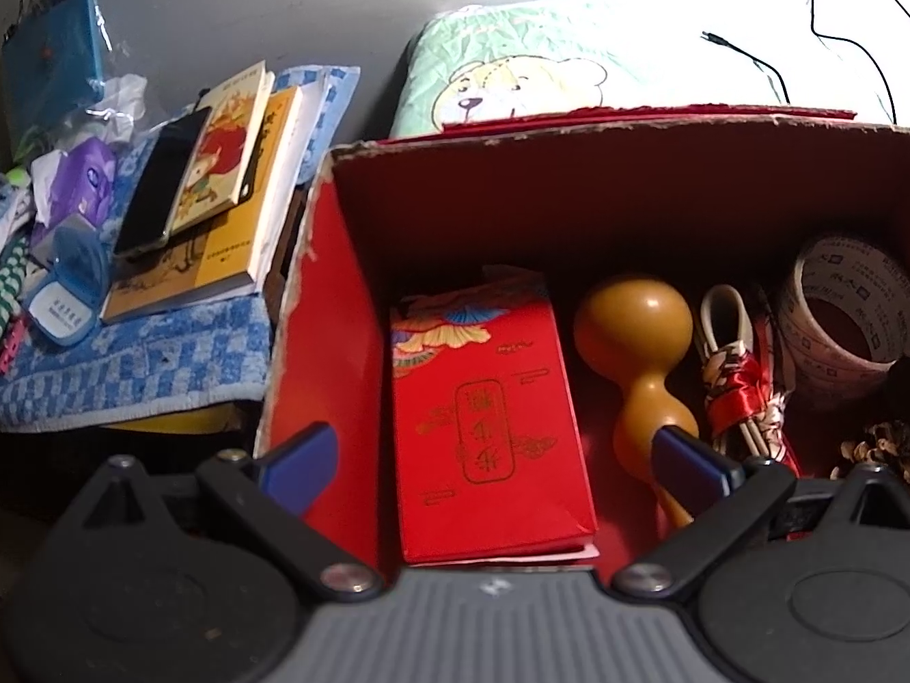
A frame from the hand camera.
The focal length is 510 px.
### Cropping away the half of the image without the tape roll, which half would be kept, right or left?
Right.

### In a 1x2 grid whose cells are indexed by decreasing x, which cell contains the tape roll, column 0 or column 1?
Column 0.

